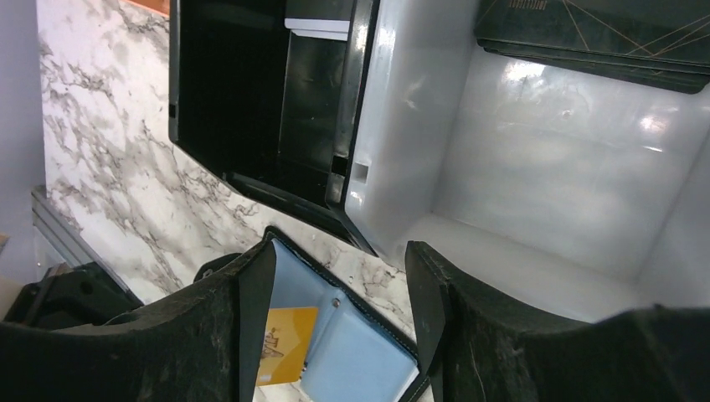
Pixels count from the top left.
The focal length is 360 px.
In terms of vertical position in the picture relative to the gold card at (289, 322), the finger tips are further up.
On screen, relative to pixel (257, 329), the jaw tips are higher.
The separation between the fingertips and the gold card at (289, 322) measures 4.4 inches.
